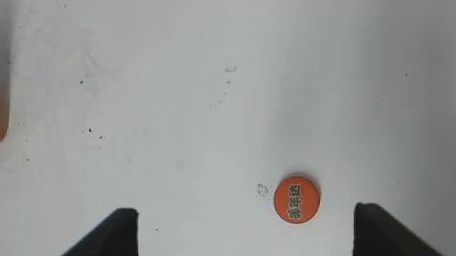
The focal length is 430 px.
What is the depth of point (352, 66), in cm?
27.3
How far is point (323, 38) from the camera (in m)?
0.276
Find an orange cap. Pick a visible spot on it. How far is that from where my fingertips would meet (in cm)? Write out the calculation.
Where the fingertips would meet: pixel (246, 239), depth ≈ 12.1 cm
Orange cap: pixel (296, 196), depth ≈ 26.9 cm
Forward = object depth - fingertip depth = 26.9 - 12.1 = 14.8 cm
Right of the fingertips ≈ 3.0 cm
Down from the fingertips ≈ 0.4 cm
Straight-line distance = √(forward² + right² + down²) = √(14.8² + 3.0² + 0.4²) = 15.1 cm
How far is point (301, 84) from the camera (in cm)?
28.0
